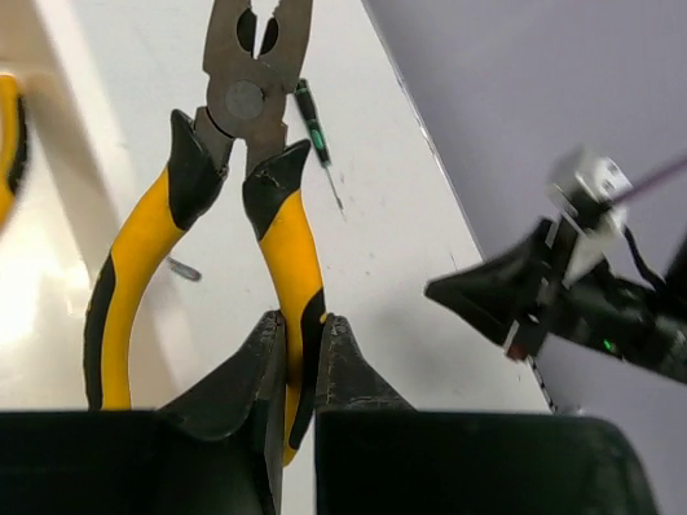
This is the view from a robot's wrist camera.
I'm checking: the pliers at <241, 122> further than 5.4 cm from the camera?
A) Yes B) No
A) Yes
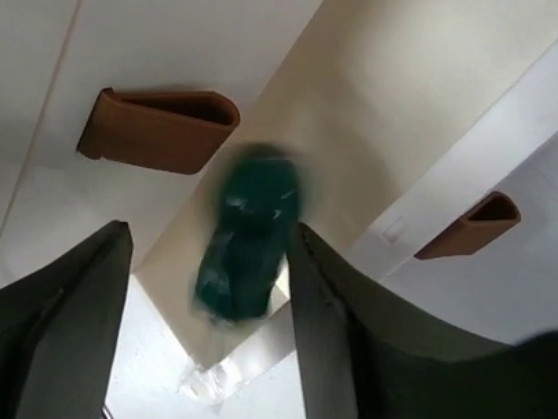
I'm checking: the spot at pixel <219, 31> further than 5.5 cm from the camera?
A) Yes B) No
A) Yes
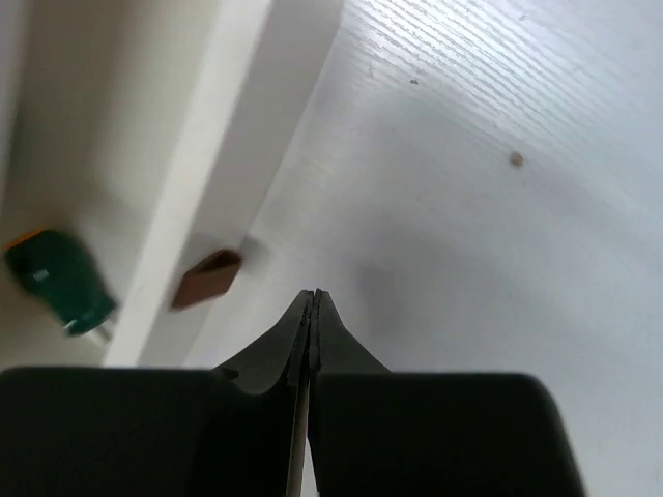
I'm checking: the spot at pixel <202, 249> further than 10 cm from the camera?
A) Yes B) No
A) Yes
